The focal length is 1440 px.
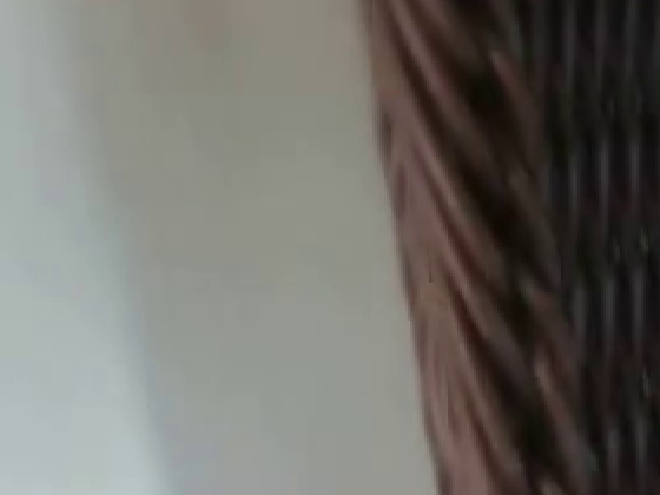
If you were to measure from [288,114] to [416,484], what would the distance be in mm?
66

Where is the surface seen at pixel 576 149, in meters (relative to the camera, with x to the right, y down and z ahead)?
(0.040, -0.016, 0.238)

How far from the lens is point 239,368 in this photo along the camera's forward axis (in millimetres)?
232

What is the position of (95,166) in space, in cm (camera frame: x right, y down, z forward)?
(-3.6, -1.2, 22.1)

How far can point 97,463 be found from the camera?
224 millimetres

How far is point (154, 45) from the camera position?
224 millimetres

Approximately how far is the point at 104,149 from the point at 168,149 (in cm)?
1.0

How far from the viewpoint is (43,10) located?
0.217m

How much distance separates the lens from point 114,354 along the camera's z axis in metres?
0.224

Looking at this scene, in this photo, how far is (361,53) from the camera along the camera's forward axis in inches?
9.33

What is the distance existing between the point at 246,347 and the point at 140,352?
1.8 centimetres

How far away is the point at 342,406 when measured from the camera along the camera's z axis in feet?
0.784

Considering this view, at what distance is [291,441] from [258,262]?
0.030 meters

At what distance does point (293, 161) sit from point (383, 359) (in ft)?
0.120

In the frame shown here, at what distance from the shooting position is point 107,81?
0.726 feet

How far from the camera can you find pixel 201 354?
0.752 ft

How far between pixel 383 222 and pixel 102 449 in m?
0.059

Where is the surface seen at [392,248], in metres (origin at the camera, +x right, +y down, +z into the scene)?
(0.010, 0.000, 0.240)
